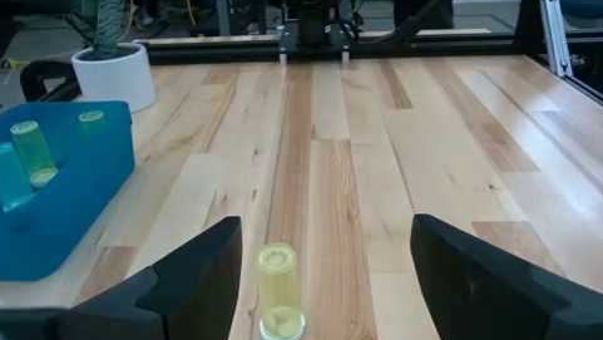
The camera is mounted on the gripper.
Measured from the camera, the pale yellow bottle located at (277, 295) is 0.225 metres away.
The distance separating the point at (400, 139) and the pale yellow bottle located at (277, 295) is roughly 0.289 metres.
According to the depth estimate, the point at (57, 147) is 0.424 metres from the camera.
